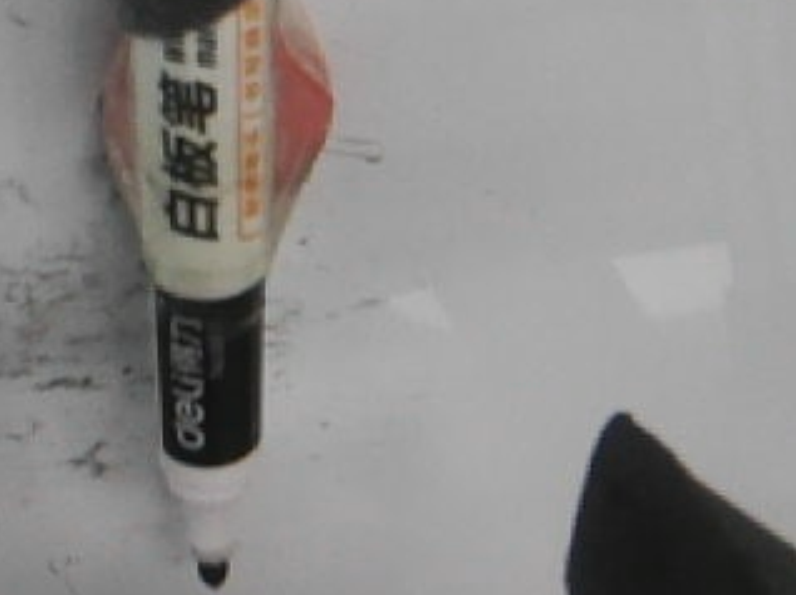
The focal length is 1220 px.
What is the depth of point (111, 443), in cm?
19.6
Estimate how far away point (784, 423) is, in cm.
20.5
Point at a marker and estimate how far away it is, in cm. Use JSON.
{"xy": [216, 91], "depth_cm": 13.5}
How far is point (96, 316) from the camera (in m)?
0.18
